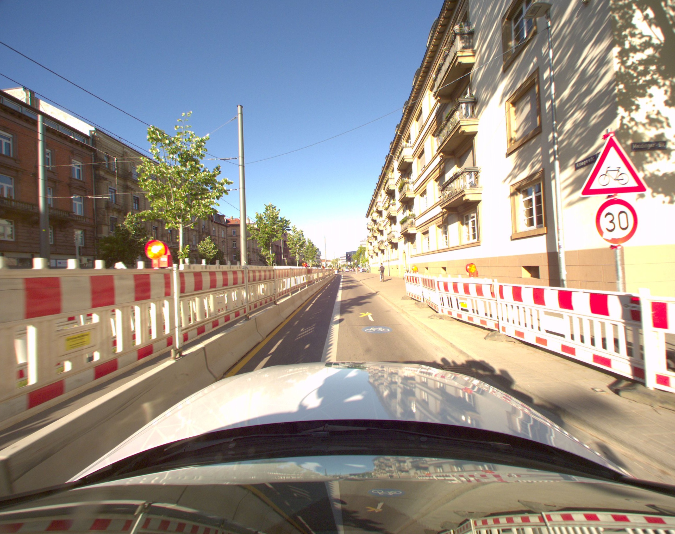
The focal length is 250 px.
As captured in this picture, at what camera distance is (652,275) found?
578 cm

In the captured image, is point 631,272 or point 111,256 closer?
point 631,272

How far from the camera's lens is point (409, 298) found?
34.8 feet

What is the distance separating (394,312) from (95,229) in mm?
38053

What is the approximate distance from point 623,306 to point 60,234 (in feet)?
131

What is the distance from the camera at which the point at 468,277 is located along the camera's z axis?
13241 millimetres

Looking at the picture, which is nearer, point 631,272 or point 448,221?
point 631,272

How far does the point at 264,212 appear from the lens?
17.4 meters

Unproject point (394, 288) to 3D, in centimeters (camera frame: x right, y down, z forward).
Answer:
(325, 139, 1562)

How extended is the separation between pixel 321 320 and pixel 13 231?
108 ft

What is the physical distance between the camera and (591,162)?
3.23 m

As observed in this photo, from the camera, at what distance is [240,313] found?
473 centimetres

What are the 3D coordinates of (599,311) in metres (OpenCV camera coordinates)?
(3.13, 0.56, 3.07)

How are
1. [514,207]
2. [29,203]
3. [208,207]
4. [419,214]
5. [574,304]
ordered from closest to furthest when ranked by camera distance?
[574,304], [208,207], [514,207], [419,214], [29,203]

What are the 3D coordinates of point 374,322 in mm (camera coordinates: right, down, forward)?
(868, 1502, 6768)

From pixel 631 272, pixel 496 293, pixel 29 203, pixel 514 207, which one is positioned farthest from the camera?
pixel 29 203

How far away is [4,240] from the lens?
71.2 feet

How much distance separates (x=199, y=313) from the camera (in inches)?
137

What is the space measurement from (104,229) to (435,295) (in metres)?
39.2

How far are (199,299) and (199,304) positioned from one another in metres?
0.06

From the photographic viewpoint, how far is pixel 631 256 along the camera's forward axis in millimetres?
5788

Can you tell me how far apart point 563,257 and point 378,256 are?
145ft

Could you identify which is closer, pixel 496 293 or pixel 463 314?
pixel 496 293
